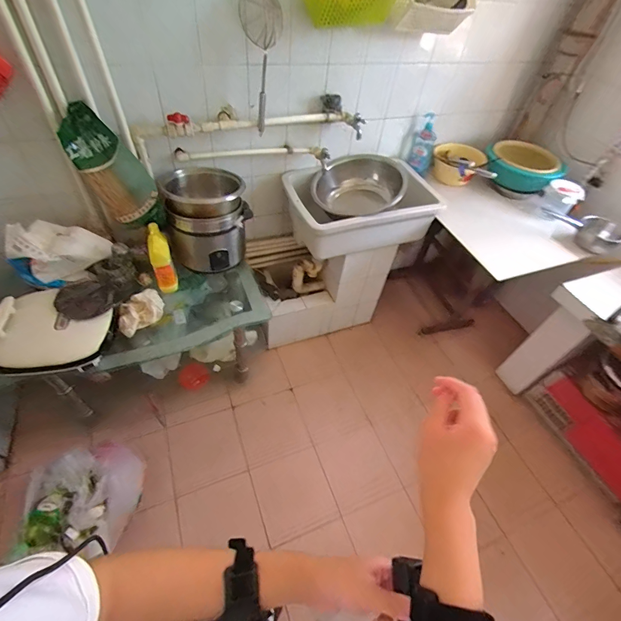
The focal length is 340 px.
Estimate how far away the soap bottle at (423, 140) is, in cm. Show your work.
Endpoints: (433, 112), (415, 171)
Actual size ≈ 27.9 cm
Apparent size = √((433 − 415)² + (171 − 112)²) = 62 px
Distance = focal length × actual size / apparent size = 340 × 27.9 / 62 = 153.0 cm
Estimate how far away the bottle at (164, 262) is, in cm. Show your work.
Endpoints: (150, 223), (170, 293)
Actual size ≈ 26.4 cm
Apparent size = √((170 − 150)² + (293 − 223)²) = 73 px
Distance = focal length × actual size / apparent size = 340 × 26.4 / 73 = 123.0 cm
